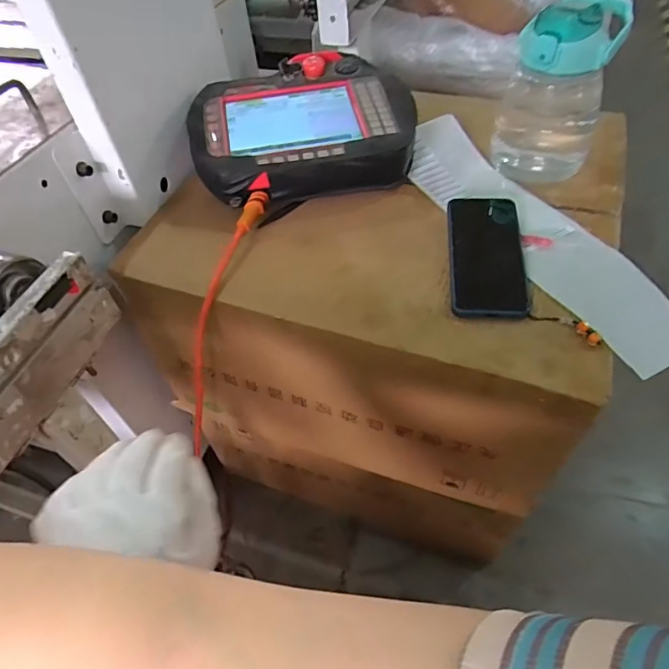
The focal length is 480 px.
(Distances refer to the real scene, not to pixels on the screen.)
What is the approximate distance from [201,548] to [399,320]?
29.2 centimetres

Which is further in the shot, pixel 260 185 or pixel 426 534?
pixel 426 534

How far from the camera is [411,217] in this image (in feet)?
1.89

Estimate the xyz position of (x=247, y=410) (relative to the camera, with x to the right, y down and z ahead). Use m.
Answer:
(-0.123, 0.107, 0.685)

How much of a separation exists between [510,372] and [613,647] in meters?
0.31

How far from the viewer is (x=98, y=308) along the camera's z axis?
0.41m

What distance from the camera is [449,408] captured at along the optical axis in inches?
19.84

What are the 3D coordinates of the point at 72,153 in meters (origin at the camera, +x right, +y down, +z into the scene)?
(-0.291, -0.201, 0.537)

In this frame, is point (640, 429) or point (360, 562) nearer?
point (360, 562)

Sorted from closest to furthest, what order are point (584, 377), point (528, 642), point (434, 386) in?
point (528, 642) → point (584, 377) → point (434, 386)

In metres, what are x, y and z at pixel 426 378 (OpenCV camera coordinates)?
(0.092, 0.044, 0.479)

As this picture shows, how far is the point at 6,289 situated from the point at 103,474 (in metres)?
0.20

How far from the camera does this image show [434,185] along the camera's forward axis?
2.062 feet

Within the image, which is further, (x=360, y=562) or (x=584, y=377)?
(x=360, y=562)

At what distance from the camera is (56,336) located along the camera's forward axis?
14.76 inches

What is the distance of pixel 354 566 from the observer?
34.84 inches

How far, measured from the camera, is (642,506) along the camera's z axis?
0.93 metres

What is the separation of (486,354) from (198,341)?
0.30 metres

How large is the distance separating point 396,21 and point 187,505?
42.05 inches

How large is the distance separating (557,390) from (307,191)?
36.5cm

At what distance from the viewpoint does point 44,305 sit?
0.36m

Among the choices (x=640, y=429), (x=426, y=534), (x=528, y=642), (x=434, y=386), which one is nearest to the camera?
(x=528, y=642)

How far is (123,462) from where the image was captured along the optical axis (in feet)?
0.92
